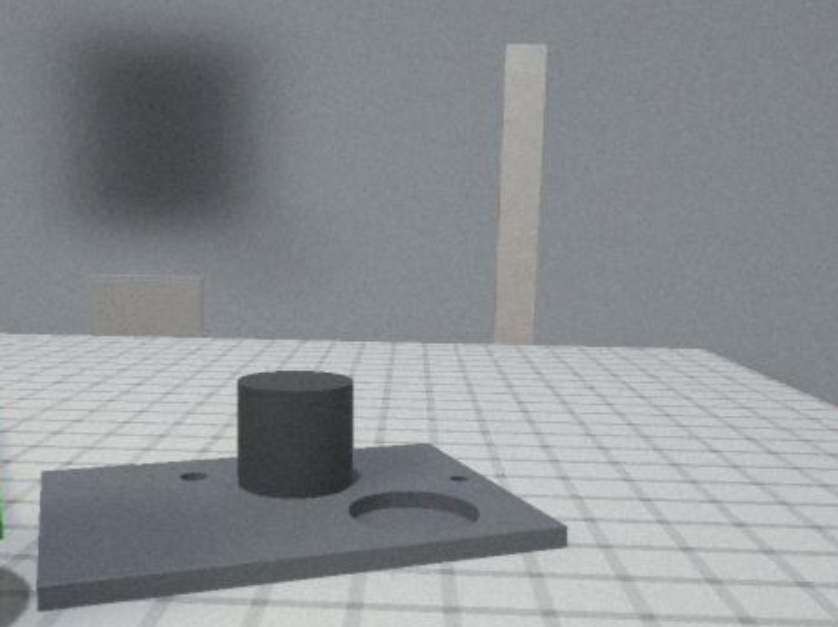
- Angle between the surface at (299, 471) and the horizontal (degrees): 90 degrees
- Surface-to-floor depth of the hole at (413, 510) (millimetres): 7 mm
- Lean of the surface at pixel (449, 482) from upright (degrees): 88 degrees
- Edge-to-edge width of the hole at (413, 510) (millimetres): 51 mm
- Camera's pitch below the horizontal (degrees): 6 degrees
